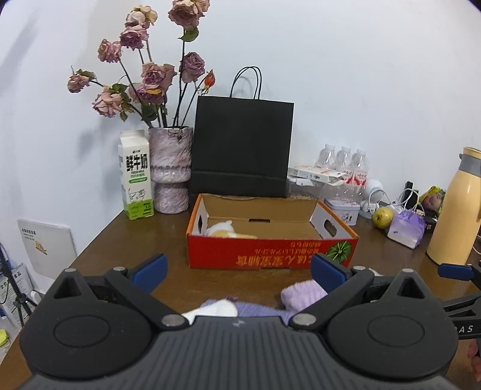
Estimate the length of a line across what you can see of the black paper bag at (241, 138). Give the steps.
Physical size ≈ 25.8 cm
Edges: (239, 195), (244, 98)
Size in pixels = √((244 − 239)² + (195 − 98)²) = 97 px
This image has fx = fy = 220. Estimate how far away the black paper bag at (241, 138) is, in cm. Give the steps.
Depth = focal length × physical size ÷ size in pixels = 220 × 25.8 ÷ 97 = 58.5 cm
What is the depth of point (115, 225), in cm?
51.7
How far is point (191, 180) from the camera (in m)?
0.592
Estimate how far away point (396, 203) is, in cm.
69.1
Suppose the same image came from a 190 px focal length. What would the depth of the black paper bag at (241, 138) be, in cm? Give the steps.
Depth = focal length × physical size ÷ size in pixels = 190 × 25.8 ÷ 97 = 50.5 cm
